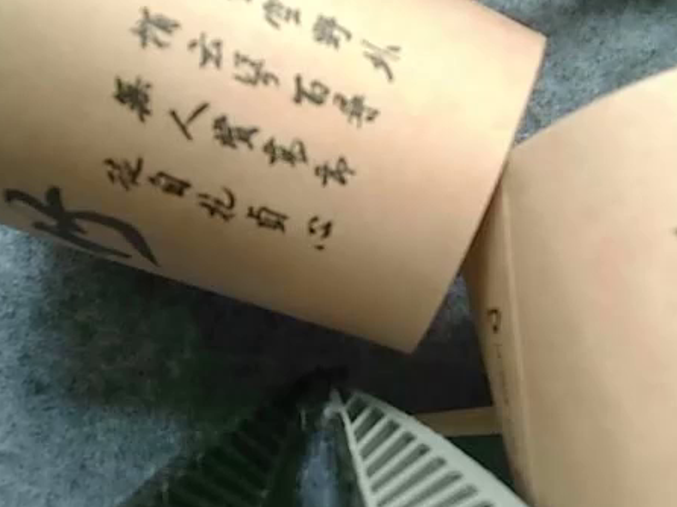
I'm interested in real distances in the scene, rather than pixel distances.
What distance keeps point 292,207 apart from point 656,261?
1.61 inches

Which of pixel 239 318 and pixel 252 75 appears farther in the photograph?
pixel 239 318

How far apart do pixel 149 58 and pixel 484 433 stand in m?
0.087

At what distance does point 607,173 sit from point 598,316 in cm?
1.6

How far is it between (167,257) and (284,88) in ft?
0.092

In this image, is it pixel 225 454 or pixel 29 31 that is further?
pixel 225 454

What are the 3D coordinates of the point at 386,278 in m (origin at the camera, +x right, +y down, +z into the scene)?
(0.006, 0.003, 0.085)

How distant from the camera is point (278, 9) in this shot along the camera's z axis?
80mm

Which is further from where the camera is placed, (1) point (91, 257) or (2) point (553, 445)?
(1) point (91, 257)

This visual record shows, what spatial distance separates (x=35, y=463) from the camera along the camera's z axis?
5.65 inches

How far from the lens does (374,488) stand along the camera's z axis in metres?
0.092

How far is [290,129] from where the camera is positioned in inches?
3.12

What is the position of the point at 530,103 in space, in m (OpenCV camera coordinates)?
(0.038, -0.030, 0.138)

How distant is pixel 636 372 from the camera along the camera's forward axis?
0.073 meters

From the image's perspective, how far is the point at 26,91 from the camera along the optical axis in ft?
0.257

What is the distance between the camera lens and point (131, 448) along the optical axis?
141mm

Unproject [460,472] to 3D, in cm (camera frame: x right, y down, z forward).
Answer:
(1.6, 2.9, 9.0)

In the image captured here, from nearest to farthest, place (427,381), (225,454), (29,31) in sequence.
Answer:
(29,31) < (225,454) < (427,381)

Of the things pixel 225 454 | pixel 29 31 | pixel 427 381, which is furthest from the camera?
pixel 427 381

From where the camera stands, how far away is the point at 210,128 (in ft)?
0.259

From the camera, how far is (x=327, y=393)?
12.4cm

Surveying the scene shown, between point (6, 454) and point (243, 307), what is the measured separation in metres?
0.060

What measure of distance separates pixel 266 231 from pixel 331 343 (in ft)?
0.191
